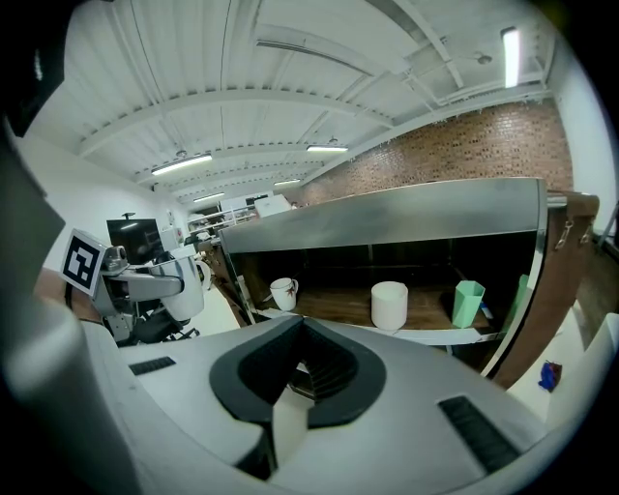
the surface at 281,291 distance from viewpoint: 44 cm
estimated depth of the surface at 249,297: 49 cm
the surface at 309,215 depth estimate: 25 cm
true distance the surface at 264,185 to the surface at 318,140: 253 cm
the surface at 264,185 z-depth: 494 cm
